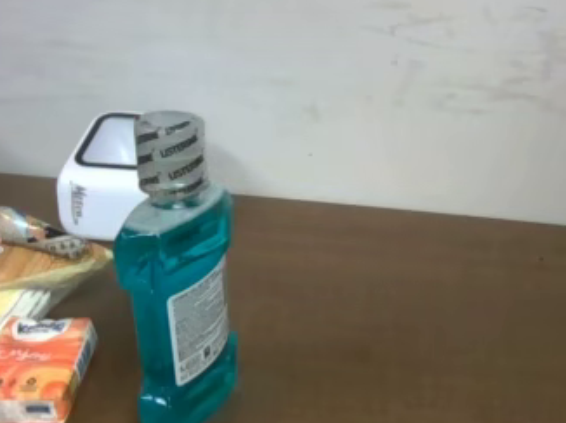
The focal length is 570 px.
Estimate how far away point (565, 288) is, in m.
0.502
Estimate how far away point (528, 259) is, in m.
0.546
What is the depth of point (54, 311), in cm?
42.0
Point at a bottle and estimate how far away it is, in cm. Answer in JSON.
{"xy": [176, 233], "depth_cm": 26.3}
